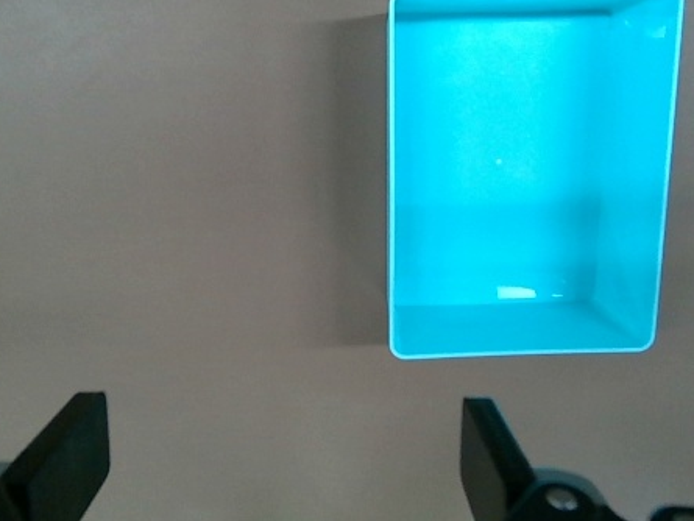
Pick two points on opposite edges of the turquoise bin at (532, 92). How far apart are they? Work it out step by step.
Real size ≈ 24.9 cm
Opposite edges: (389, 170), (669, 170)
Size in the image = 669 − 389 = 280 px
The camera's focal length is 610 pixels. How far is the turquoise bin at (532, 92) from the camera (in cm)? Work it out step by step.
Distance = focal length × real size ÷ size in the image = 610 × 24.9 ÷ 280 = 54.2 cm
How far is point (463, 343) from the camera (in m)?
0.547
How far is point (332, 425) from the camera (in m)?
0.658
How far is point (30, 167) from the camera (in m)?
0.601
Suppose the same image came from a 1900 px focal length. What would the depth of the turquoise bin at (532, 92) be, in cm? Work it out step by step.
Distance = focal length × real size ÷ size in the image = 1900 × 24.9 ÷ 280 = 169.0 cm
